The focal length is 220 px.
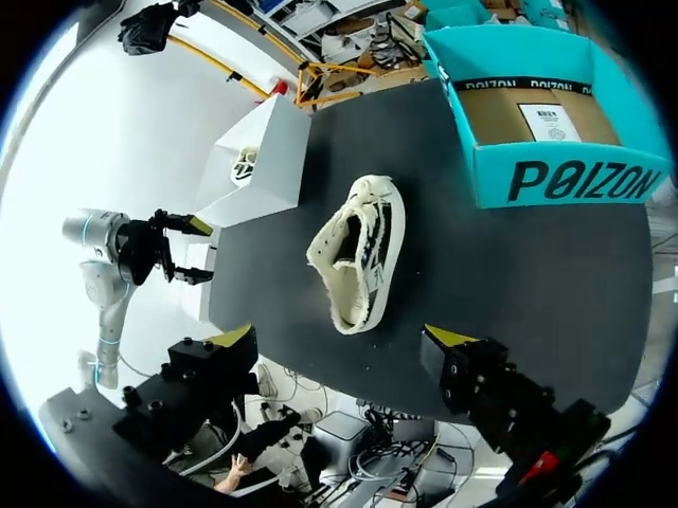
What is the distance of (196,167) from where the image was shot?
1.31 metres

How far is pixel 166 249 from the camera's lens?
0.28 m

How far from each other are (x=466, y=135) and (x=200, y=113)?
1836 mm

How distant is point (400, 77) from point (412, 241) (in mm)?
1619

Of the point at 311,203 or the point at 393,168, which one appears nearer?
the point at 393,168

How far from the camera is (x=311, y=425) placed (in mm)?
1186

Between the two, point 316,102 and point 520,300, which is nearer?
point 520,300

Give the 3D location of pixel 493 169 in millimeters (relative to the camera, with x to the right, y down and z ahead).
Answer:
(166, -89, 188)

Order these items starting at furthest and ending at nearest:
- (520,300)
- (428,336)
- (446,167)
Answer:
(446,167) → (520,300) → (428,336)

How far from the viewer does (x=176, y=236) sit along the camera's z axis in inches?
49.74

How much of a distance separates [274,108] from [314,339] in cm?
53.3

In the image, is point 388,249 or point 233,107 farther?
point 233,107

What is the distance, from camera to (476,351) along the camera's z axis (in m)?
0.07

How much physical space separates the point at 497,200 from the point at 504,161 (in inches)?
3.96

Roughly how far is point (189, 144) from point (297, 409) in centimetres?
207.2

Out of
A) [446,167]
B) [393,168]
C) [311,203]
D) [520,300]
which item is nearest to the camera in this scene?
[520,300]

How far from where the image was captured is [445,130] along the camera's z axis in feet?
1.11

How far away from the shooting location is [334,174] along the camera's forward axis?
46.9cm

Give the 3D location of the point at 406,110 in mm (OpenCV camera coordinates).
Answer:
(143, -305, 395)

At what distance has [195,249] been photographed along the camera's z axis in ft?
4.01

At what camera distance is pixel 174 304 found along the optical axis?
4.076 feet

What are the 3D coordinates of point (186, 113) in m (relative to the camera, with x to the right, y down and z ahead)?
(-1.138, -1.033, 1.124)

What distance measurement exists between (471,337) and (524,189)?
8.41 inches
